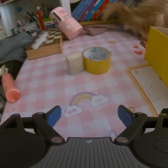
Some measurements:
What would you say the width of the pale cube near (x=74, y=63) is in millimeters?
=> roughly 44 millimeters
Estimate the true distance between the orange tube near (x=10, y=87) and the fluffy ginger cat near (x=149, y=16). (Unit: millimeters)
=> roughly 571 millimeters
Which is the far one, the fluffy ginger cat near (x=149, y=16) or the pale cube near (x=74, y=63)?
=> the fluffy ginger cat
